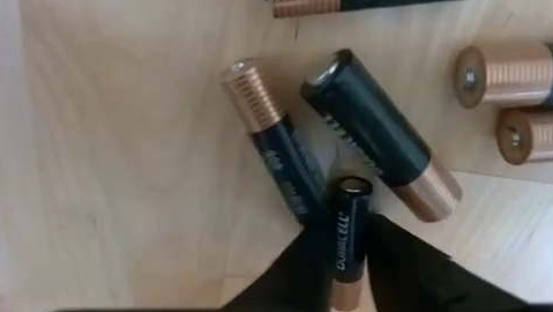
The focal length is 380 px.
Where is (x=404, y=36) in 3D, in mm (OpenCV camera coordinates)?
(29, -27, 83)

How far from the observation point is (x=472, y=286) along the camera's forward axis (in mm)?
62

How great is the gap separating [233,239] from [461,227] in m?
0.068

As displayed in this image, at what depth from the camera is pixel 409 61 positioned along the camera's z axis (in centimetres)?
8.6

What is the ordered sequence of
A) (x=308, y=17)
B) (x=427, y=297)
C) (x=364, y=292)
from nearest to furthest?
1. (x=427, y=297)
2. (x=308, y=17)
3. (x=364, y=292)

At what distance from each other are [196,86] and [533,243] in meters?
0.112

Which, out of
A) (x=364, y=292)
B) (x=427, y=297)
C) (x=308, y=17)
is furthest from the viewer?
(x=364, y=292)

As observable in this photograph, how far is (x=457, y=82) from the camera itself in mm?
86

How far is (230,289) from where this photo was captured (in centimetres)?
11.9

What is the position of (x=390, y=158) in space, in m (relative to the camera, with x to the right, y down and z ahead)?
(0.026, 0.001, 0.084)

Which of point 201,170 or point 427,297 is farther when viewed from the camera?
point 201,170

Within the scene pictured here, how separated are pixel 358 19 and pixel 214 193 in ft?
0.189

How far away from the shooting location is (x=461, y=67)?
84 mm

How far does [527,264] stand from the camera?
0.377ft

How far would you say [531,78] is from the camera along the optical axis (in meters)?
0.075

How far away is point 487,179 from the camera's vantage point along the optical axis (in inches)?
3.93

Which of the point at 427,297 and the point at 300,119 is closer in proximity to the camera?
the point at 427,297

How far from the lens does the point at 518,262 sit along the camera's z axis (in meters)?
0.114

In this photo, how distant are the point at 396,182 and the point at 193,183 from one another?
53mm

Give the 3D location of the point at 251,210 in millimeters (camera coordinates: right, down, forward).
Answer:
(-7, 15, 106)

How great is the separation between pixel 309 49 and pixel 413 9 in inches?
0.97

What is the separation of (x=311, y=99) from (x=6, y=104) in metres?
0.070

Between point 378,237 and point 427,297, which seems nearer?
point 427,297
